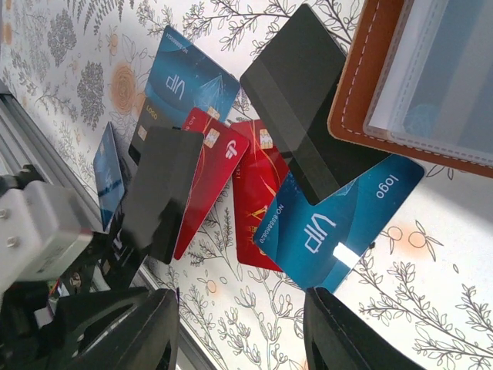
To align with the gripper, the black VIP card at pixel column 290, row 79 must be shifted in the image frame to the left.
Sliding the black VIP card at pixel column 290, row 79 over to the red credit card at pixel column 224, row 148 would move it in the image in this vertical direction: down.
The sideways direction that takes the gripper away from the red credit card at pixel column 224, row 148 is right.
